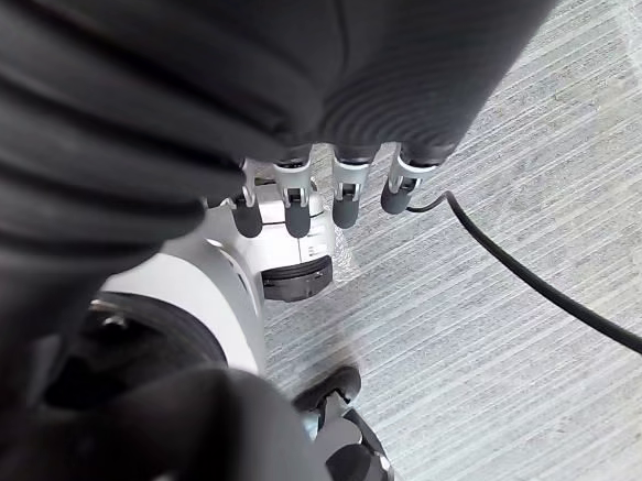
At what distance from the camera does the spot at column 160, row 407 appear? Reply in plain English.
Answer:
In camera coordinates, the spot at column 160, row 407 has a depth of 7 centimetres.
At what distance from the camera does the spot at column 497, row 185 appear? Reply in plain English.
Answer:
In camera coordinates, the spot at column 497, row 185 has a depth of 68 centimetres.
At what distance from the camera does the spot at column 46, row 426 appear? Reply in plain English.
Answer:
In camera coordinates, the spot at column 46, row 426 has a depth of 6 centimetres.
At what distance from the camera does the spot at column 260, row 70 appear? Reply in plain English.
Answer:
In camera coordinates, the spot at column 260, row 70 has a depth of 6 centimetres.
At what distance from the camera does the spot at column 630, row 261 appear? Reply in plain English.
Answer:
In camera coordinates, the spot at column 630, row 261 has a depth of 75 centimetres.
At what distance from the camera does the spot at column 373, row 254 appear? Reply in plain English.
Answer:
In camera coordinates, the spot at column 373, row 254 has a depth of 67 centimetres.
